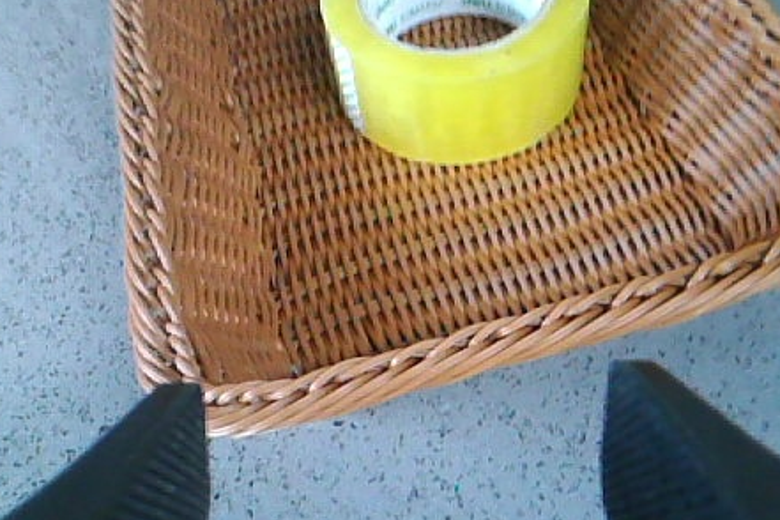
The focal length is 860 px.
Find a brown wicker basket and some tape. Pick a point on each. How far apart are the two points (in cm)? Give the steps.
Brown wicker basket: at (317, 276), depth ≈ 33.2 cm
Tape: at (439, 105), depth ≈ 33.2 cm
Gap across the image ≈ 8.1 cm
Depth gap = 33.2 - 33.2 = 0.0 cm
Straight-line distance = sqrt(gap across the image^2 + depth gap^2) = sqrt(8.1^2 + 0.0^2) = 8.1 cm
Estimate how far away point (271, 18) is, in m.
0.43
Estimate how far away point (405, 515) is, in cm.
28.8
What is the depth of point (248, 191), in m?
0.35
